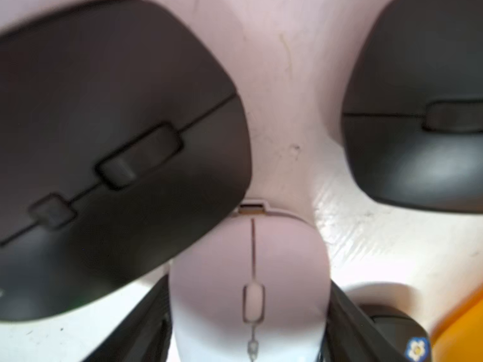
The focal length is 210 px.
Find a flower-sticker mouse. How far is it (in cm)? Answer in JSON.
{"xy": [417, 349], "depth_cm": 9.7}
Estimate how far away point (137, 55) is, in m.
0.041
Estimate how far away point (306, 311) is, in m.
0.073
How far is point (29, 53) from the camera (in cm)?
3.7
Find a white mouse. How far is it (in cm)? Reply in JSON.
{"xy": [249, 279], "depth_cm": 6.9}
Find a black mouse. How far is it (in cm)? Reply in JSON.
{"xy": [94, 149], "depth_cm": 4.2}
